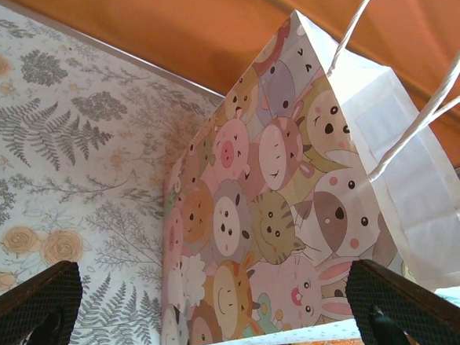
the depth at the bag at x=274, y=206? Round it. Answer: 8in
am i left of the bag at x=274, y=206
True or false? Answer: true
